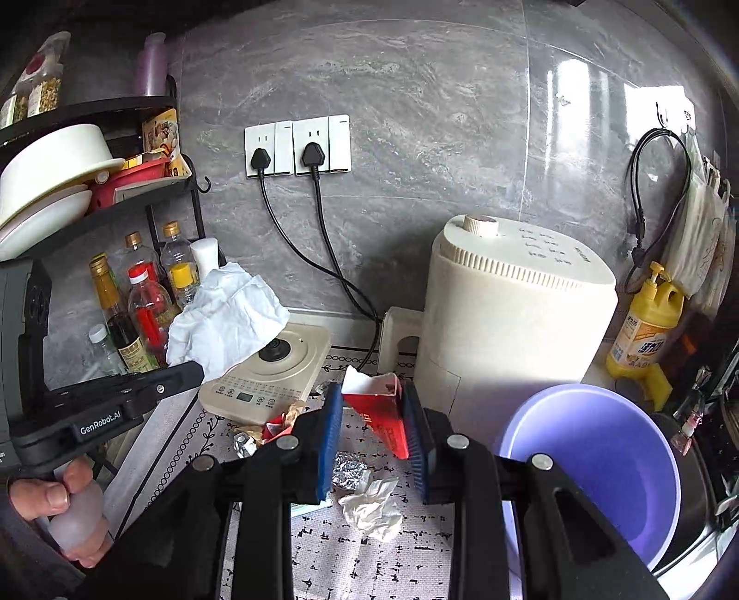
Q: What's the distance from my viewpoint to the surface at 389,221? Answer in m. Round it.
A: 0.41 m
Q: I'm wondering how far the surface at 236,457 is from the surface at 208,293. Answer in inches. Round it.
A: 10 in
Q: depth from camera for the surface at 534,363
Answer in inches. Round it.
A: 9 in
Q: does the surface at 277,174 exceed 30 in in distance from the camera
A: no
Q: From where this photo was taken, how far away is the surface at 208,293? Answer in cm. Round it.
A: 19 cm
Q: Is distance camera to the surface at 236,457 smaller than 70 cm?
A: yes
